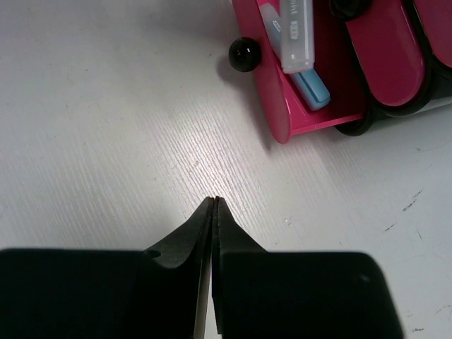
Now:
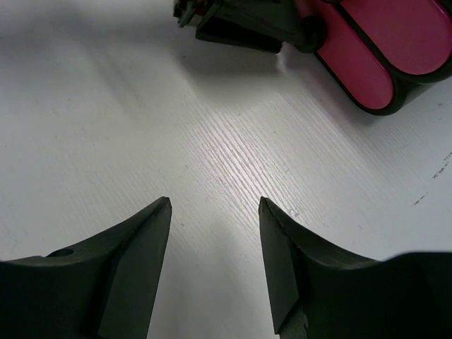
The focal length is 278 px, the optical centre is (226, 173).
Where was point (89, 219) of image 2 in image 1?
[91, 197]
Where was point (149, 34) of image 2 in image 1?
[179, 24]
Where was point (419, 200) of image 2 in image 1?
[390, 227]
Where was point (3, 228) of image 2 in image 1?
out of view
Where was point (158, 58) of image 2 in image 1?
[185, 49]
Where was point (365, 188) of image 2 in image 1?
[349, 210]
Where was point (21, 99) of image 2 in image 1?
[32, 57]
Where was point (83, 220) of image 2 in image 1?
[85, 197]
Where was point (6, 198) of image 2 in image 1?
[0, 160]
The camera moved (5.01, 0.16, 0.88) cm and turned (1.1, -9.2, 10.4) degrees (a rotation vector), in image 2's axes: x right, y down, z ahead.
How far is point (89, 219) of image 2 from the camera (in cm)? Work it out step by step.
In image 1: (91, 197)
Lens distortion: small
Without the rotation = (91, 197) rotated by (-1.1, 9.2, -10.4) degrees = (149, 220)
Shift in x = 149 - 89 = 60 px
Pixels from centre = 149 - 226 = -77 px
Depth = (focal length × move right - pixels from centre × move ahead) / shift = (278 × 5.01 - (-77) × 0.88) / 60 = (1392.78 - (-67.76)) / 60 = 1460.54 / 60 = 24.3 cm
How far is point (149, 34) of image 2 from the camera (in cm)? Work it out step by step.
In image 1: (179, 24)
Lens distortion: small
Without the rotation = (179, 24) rotated by (-1.1, 9.2, -10.4) degrees = (199, 40)
Shift in x = 199 - 149 = 50 px
Pixels from centre = 199 - 226 = -27 px
Depth = (focal length × move right - pixels from centre × move ahead) / shift = (278 × 5.01 - (-27) × 0.88) / 50 = (1392.78 - (-23.76)) / 50 = 1416.54 / 50 = 28.3 cm
